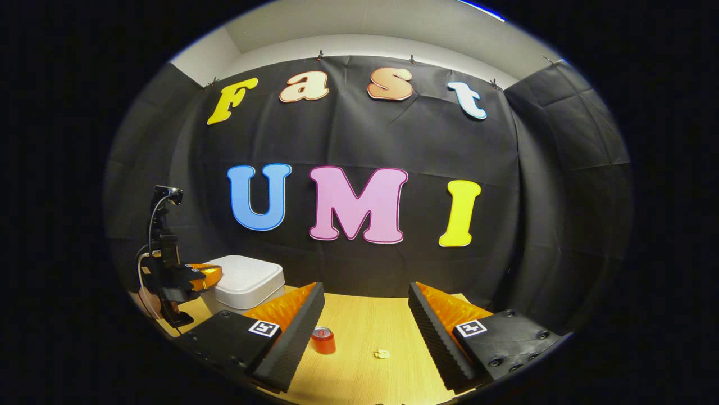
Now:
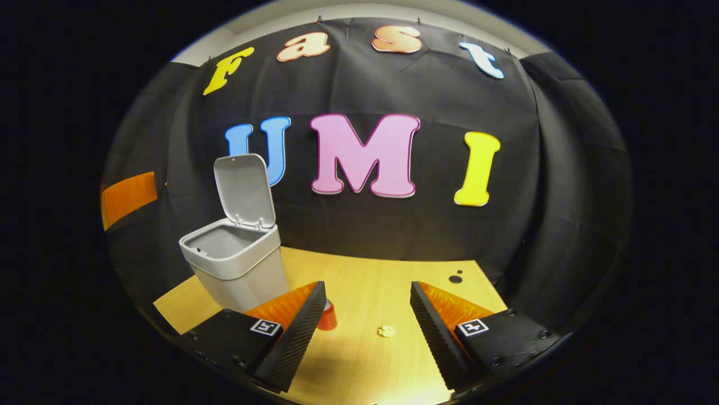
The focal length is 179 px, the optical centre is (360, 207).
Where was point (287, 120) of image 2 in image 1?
[288, 168]
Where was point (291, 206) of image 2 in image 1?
[290, 248]
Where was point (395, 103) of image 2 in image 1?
[386, 156]
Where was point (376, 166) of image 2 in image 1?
[368, 216]
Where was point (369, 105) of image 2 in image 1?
[363, 158]
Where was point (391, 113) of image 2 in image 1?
[383, 167]
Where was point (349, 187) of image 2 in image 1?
[343, 234]
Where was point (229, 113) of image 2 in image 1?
[232, 150]
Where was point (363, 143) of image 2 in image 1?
[357, 195]
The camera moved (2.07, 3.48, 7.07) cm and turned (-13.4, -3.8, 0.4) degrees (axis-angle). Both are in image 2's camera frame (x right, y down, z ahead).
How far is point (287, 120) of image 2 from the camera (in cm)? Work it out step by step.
Same point in image 1: (288, 168)
Lens distortion: too large to triangulate
Depth by eye ≈ 53.4 cm
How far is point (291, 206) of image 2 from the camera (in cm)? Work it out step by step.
Same point in image 1: (290, 248)
Lens distortion: too large to triangulate
Depth by eye ≈ 66.4 cm
